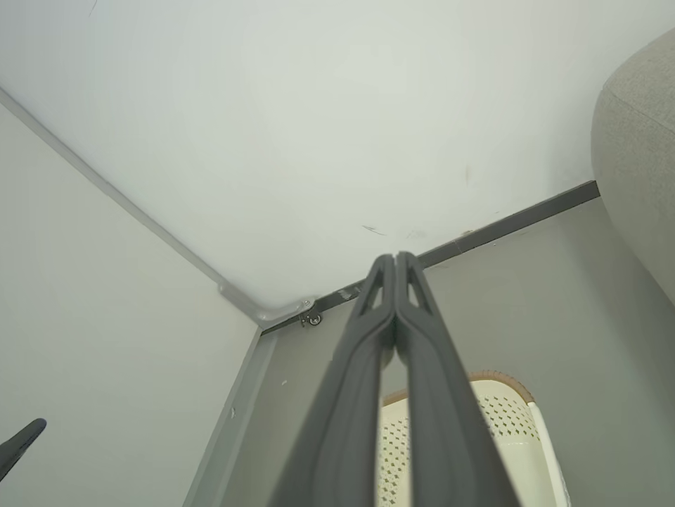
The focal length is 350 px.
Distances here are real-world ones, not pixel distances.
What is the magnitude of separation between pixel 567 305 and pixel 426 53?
540mm

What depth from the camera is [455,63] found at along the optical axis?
0.65m

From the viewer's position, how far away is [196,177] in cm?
94.3

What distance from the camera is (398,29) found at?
2.089 ft

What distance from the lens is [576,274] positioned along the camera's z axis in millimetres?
646

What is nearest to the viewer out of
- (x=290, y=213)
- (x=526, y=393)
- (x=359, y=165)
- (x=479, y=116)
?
(x=526, y=393)

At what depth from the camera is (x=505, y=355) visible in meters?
0.63

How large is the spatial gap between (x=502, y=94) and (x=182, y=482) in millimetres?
1077

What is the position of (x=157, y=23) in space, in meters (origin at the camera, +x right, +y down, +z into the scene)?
(-0.337, -0.432, 0.723)

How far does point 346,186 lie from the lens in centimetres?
86.2

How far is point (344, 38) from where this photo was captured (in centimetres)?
66.7

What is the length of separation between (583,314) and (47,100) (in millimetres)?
1246

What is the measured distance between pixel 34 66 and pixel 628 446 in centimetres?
131.5

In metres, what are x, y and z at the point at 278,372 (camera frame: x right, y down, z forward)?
(-0.181, 0.368, 1.081)

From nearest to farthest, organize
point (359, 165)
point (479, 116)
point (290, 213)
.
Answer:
point (479, 116)
point (359, 165)
point (290, 213)

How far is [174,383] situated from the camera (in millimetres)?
896

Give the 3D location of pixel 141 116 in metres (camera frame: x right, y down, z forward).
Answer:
(-0.440, -0.308, 0.866)

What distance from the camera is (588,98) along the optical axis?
2.041 ft

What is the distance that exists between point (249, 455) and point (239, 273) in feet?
1.73

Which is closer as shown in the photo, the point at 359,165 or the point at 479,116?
the point at 479,116

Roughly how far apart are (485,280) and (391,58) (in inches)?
20.00

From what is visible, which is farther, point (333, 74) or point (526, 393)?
point (333, 74)

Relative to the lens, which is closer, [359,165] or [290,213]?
[359,165]
